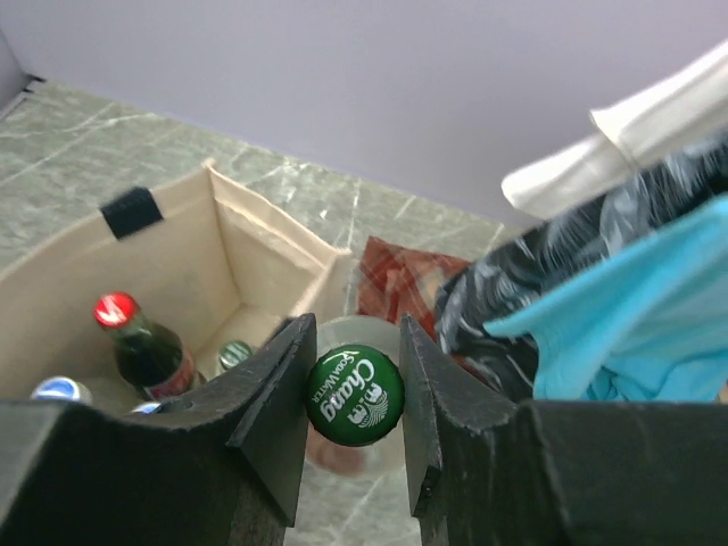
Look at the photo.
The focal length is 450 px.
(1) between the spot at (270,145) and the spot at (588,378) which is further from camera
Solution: I'd go with the spot at (270,145).
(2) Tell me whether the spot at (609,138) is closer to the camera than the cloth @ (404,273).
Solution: Yes.
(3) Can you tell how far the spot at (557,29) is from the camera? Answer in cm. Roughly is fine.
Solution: I'd estimate 47 cm.
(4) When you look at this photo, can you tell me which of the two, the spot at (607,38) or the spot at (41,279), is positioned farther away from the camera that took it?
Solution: The spot at (607,38) is deeper.
